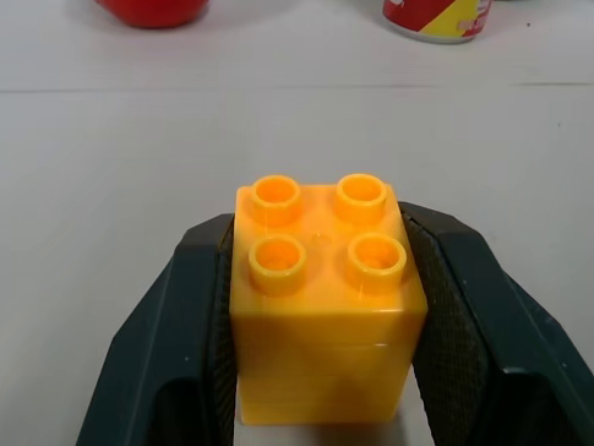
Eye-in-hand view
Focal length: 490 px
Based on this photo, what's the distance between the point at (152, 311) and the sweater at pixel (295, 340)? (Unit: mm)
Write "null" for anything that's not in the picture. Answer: null
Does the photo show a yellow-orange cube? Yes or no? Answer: Yes.
